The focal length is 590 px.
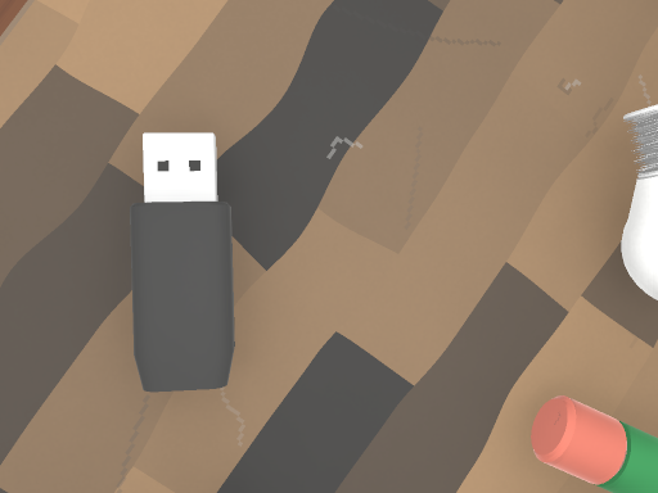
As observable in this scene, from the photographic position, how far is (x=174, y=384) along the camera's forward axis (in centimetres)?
9.9

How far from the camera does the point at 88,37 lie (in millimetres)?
106

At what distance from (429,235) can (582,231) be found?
0.102 feet

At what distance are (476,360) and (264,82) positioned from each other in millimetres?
67

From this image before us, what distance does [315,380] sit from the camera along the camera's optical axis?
112mm

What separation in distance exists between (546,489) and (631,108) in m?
0.078

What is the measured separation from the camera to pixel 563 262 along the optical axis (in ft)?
0.383

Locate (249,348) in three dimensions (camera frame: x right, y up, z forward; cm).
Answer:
(-1.5, -1.9, 11.0)

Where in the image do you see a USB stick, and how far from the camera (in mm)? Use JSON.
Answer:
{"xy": [181, 267], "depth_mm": 99}

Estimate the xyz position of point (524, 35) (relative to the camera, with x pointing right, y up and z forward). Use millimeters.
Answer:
(38, 41, 115)

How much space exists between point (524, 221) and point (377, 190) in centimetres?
3.0

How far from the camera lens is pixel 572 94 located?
117 mm

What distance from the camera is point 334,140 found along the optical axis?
11.2cm

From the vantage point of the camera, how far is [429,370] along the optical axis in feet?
0.375

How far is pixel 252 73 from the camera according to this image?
0.110m
